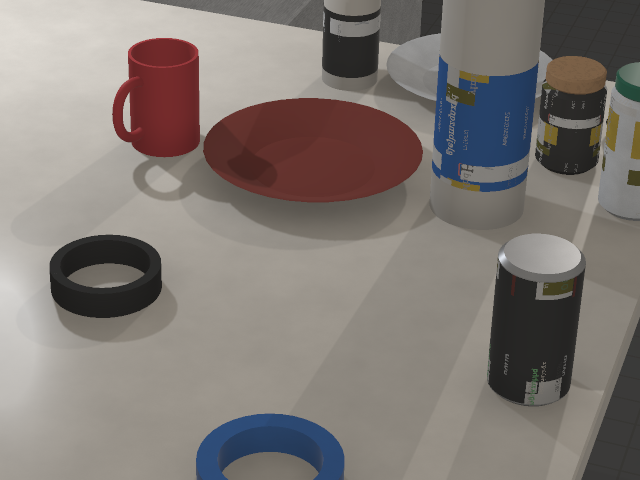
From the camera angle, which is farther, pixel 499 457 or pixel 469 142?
pixel 469 142

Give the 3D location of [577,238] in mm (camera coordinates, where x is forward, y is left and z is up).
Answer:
(1527, -233, 1)

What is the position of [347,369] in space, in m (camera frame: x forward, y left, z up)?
(1.345, -0.022, -0.103)

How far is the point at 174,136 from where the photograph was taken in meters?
1.629

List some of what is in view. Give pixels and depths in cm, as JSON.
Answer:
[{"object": "can", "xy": [535, 319], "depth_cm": 126.2}, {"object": "mug", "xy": [161, 98], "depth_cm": 160.5}]

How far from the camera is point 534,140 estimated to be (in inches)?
66.42

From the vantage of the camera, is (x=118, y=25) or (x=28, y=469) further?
(x=118, y=25)

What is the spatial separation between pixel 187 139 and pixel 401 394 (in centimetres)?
43.3

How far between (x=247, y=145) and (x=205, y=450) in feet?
1.627

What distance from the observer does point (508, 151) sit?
4.916ft

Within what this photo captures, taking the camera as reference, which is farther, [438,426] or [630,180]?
[630,180]

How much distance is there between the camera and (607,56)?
11.865 feet

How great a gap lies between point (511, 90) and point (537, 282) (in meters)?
0.273

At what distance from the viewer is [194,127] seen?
1642 mm

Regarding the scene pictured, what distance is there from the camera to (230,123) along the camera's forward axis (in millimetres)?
1657

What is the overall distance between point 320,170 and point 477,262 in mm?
207

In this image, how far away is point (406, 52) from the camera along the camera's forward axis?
1818 mm

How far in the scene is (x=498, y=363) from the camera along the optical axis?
4.268 feet
